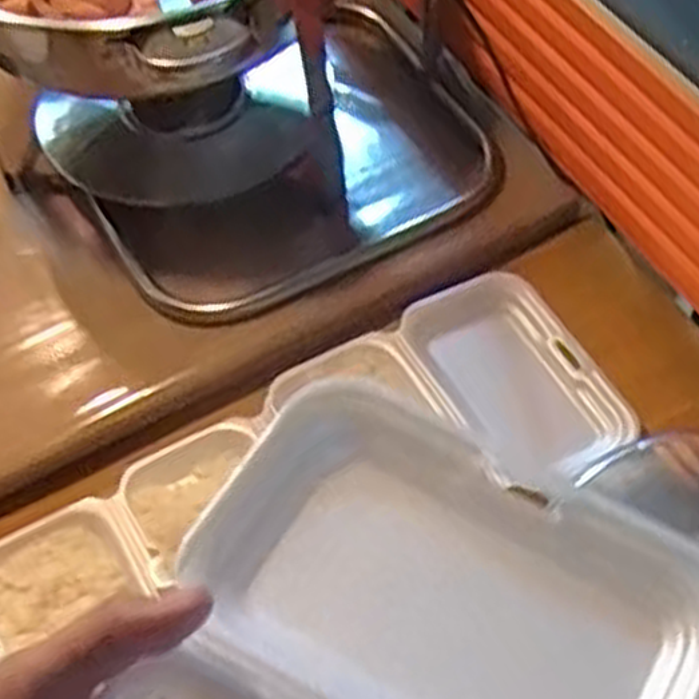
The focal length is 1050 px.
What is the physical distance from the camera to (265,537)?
0.368 m

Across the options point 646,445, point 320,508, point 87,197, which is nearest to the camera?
point 320,508

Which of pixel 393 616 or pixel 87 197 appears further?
pixel 87 197

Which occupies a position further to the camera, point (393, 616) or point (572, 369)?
point (572, 369)

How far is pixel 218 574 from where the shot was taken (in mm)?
353

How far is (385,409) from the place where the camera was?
39.1 cm

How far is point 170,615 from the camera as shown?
1.037ft

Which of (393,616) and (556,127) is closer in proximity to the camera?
(393,616)

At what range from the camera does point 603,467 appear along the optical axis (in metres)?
0.685

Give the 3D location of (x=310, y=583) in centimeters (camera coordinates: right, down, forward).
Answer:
(-1.3, 8.2, 36.2)

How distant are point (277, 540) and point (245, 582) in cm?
1.9

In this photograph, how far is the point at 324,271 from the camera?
807mm

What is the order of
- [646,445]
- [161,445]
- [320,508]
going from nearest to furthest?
[320,508] < [646,445] < [161,445]

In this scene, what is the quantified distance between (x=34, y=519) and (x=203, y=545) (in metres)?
0.402

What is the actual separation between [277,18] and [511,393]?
0.299 meters

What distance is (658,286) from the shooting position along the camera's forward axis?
0.819 metres

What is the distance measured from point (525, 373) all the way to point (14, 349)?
0.381m

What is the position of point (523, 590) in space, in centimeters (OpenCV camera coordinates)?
(6.1, 8.5, 36.0)

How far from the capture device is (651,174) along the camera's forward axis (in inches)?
32.76

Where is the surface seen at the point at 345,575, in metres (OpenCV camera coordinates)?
(-0.001, 0.080, 0.364)

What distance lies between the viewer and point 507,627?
0.355m

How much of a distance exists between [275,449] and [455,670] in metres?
0.102

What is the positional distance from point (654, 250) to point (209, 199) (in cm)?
36.4
